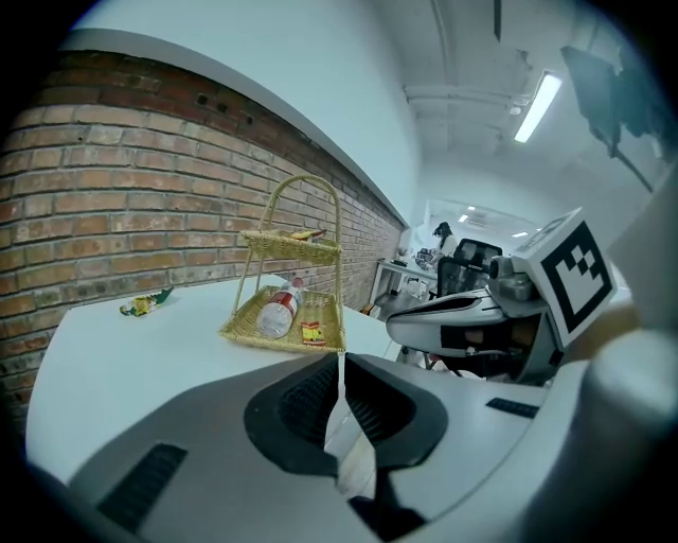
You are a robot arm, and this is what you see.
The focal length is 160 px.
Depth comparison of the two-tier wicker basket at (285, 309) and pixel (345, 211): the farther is pixel (345, 211).
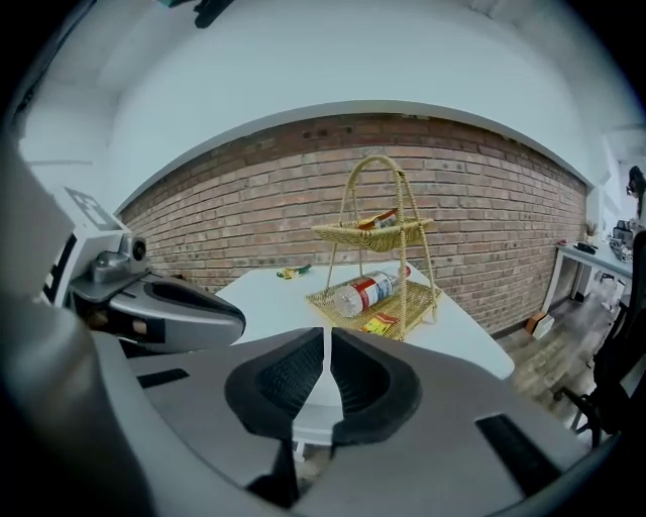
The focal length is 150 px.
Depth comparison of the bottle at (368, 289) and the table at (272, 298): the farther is the table.
